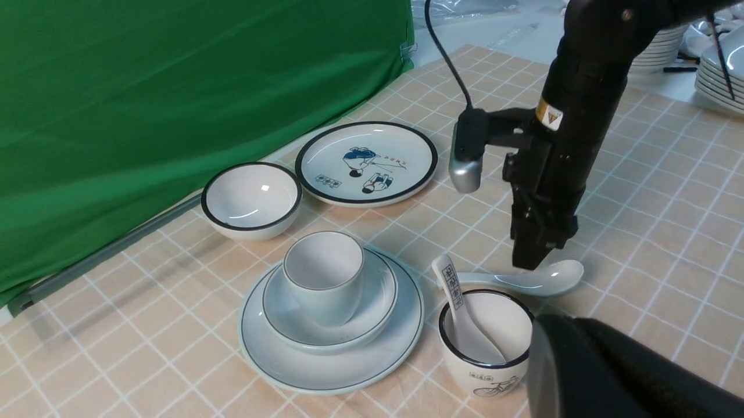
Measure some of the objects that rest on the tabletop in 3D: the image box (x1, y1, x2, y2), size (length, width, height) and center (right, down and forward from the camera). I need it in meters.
white cup with spoon: [432, 255, 534, 398]; [0.075, 0.074, 0.080]; [0.093, 0.121, 0.437] m
light blue plate: [238, 251, 425, 395]; [0.178, 0.129, 0.018]; [-0.036, 0.118, 0.500] m

